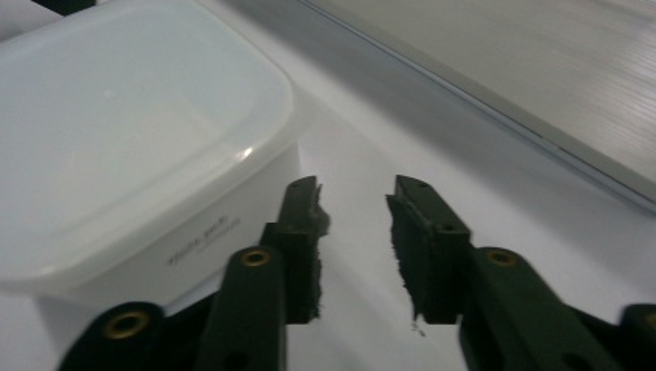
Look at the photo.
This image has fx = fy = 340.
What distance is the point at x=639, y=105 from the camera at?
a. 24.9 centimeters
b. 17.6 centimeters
b
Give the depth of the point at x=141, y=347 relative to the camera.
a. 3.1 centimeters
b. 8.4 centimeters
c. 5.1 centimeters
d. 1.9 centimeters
c
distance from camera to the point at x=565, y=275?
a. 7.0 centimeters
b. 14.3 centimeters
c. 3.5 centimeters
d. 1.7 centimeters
b
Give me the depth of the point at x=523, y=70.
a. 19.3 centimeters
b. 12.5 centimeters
a
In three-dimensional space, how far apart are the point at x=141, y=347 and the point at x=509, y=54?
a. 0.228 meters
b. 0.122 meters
a
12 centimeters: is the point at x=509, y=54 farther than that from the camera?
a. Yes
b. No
a
